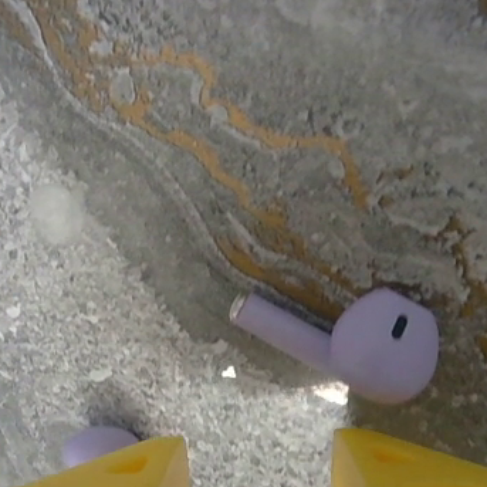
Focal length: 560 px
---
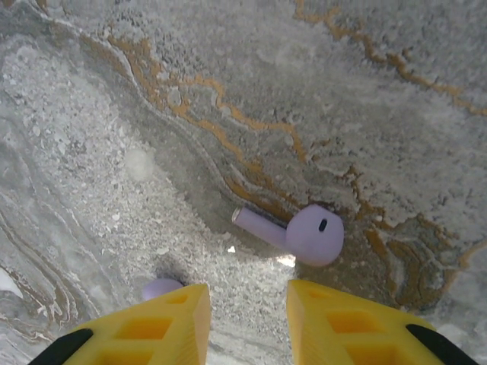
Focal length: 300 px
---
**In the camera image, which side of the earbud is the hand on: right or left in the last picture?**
right

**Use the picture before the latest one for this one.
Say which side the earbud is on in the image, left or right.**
left

